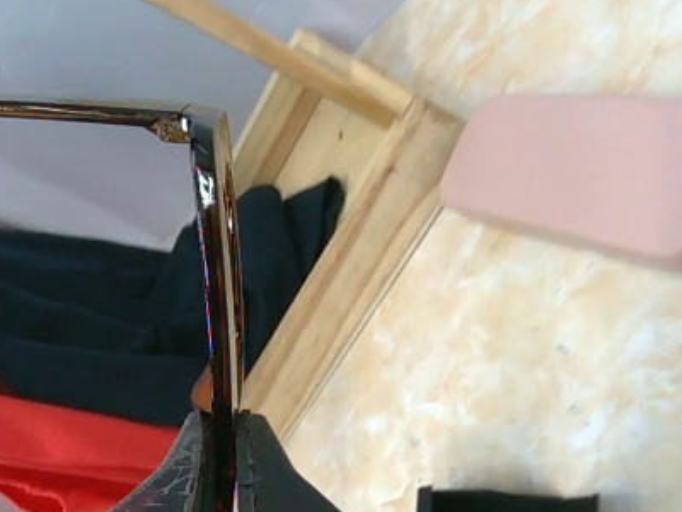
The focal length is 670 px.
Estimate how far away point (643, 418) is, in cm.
28.8
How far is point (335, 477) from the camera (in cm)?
45.3
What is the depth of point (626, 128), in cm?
30.1
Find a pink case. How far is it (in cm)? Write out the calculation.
Position in the image: (658, 183)
Edge pixels: (593, 248), (632, 96)
Size in pixels = sqrt((632 - 593)^2 + (248 - 96)^2) = 157 px
Actual size ≈ 7.1 cm
Depth = focal length * actual size / size in pixels = 670 * 7.1 / 157 = 30.3 cm
